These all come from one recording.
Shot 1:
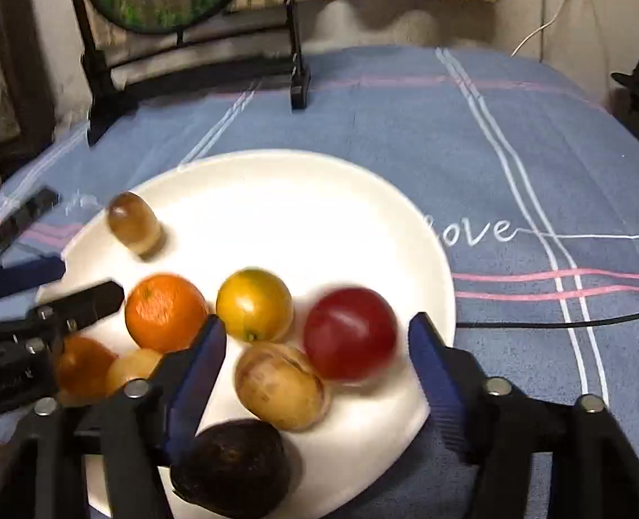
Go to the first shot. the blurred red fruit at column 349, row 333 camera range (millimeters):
121
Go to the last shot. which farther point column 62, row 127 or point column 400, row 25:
point column 62, row 127
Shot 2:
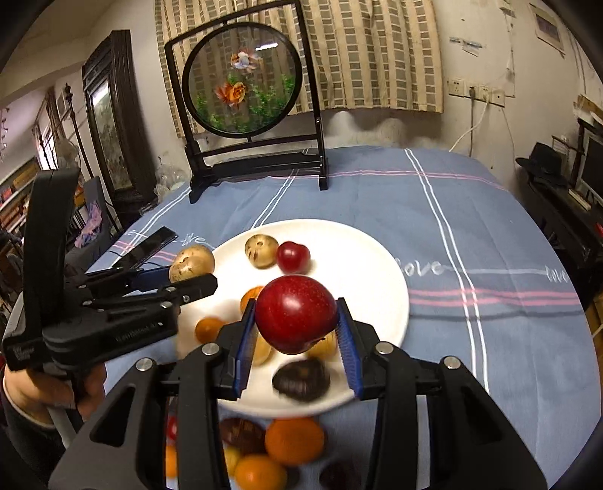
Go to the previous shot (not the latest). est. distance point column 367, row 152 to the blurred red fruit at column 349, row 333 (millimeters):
214
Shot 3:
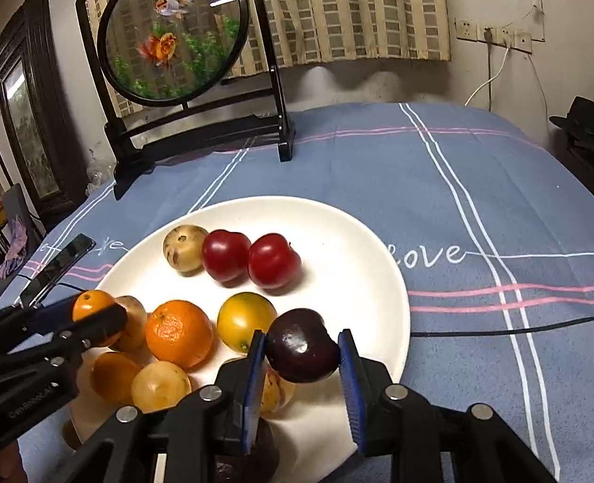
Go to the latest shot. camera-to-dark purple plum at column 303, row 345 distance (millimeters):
103
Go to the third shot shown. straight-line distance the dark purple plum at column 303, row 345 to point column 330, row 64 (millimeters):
1072
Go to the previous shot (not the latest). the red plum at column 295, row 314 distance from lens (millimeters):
92
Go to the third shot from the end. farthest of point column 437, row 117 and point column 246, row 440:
point column 437, row 117
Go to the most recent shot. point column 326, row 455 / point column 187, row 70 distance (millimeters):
538
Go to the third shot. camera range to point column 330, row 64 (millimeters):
912
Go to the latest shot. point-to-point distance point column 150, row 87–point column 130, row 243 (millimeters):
309
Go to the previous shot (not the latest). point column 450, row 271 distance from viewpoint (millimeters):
237
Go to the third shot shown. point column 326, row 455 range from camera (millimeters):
100
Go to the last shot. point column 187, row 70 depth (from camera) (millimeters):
410
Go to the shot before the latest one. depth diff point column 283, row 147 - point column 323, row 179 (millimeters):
649
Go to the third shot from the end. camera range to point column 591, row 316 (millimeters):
149
